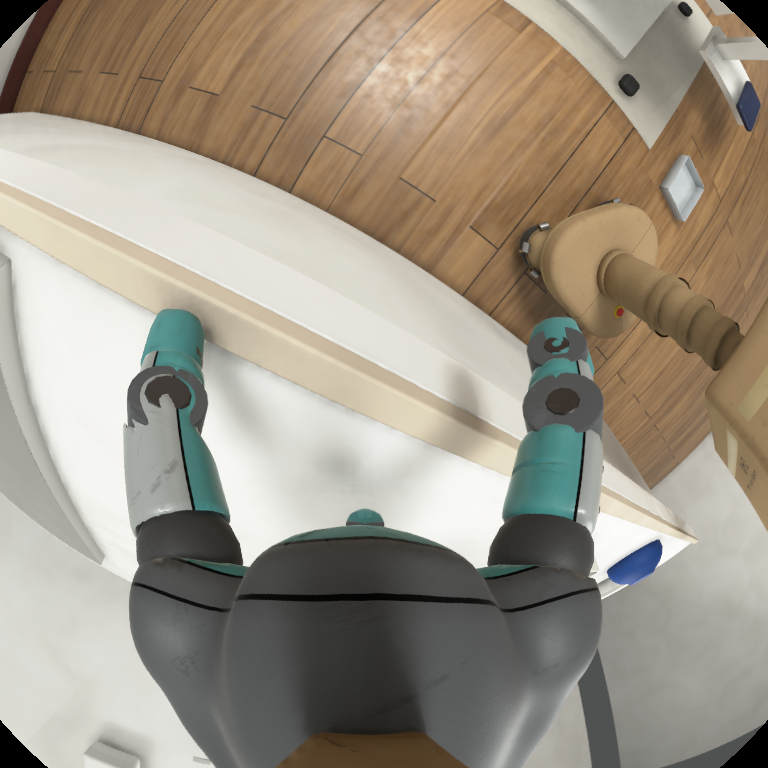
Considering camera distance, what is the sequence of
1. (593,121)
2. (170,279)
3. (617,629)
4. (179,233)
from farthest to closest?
(617,629)
(593,121)
(179,233)
(170,279)

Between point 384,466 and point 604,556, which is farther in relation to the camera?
point 604,556

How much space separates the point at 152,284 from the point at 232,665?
0.129 m

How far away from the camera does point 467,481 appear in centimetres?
19.8

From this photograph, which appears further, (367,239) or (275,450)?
(367,239)

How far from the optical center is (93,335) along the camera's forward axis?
0.392ft

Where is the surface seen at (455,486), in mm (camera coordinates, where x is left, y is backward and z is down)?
(-49, -200, 71)

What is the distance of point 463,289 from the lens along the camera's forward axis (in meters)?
1.050

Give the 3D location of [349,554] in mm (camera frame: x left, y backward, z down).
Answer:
(4, -28, 18)

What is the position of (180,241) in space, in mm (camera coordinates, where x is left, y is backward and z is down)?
(101, -118, -71)

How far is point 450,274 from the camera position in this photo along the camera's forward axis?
101.6 centimetres

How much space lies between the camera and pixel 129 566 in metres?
0.388

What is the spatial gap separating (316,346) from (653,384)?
2.070 m

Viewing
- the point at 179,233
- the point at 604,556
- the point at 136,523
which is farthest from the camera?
the point at 604,556

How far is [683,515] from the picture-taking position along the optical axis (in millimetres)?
1739

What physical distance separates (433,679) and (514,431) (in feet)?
0.579

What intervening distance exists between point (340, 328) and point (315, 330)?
1.7cm

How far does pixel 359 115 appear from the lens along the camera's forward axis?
687 mm

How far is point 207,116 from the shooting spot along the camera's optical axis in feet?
2.030

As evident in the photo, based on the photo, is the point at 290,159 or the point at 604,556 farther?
the point at 290,159

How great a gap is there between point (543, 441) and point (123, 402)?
222mm

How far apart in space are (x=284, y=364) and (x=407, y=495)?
0.132 meters

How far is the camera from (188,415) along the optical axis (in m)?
0.065
